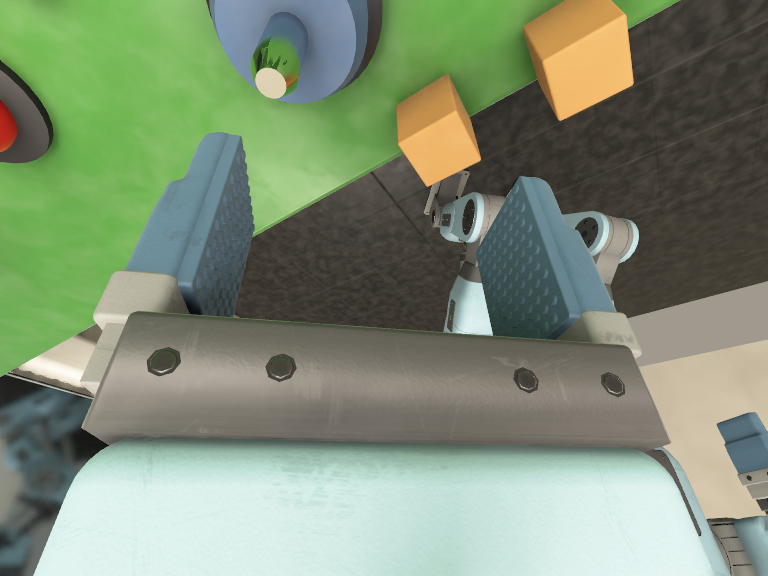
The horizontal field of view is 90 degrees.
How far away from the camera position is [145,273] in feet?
0.242

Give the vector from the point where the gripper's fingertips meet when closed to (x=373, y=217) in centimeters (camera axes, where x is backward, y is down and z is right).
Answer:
(-147.4, -26.7, -4.2)

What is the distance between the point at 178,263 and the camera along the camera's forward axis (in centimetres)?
7.8

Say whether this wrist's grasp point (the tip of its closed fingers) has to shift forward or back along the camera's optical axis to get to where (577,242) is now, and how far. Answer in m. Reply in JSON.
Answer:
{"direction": "back", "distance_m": 0.023}

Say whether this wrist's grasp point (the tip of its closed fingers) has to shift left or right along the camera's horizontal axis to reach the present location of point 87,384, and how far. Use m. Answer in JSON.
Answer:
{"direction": "left", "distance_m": 0.047}

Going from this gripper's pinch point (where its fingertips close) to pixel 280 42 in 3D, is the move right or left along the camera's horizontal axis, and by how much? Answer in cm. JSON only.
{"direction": "left", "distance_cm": 5.3}

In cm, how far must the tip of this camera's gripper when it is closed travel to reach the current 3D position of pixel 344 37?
17.3

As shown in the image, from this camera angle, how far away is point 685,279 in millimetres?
1966

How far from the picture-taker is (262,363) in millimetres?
62

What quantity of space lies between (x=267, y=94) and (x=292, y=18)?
59 mm

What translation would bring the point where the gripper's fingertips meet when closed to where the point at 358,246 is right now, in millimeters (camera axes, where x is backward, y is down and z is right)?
(-1614, -161, -114)

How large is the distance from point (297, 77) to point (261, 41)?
0.026 m

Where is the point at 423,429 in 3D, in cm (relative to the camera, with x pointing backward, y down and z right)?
(-6.1, 2.2, 0.6)

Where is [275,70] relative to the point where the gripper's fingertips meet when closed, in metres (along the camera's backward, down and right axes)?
(-0.069, -0.084, -0.054)

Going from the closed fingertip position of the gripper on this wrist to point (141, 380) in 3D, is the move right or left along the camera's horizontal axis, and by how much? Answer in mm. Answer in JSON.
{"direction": "left", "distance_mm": 34}

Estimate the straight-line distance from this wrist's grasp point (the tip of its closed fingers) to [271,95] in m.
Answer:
0.124

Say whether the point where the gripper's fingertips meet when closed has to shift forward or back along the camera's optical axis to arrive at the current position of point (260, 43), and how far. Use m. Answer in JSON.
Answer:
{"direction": "forward", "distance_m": 0.078}

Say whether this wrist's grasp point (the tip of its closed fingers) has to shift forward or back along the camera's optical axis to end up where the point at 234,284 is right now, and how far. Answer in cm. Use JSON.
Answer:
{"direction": "back", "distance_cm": 1.8}

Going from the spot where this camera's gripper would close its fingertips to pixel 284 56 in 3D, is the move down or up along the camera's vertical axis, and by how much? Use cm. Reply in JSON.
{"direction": "up", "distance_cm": 9.3}

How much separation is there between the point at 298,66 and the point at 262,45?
0.79 inches
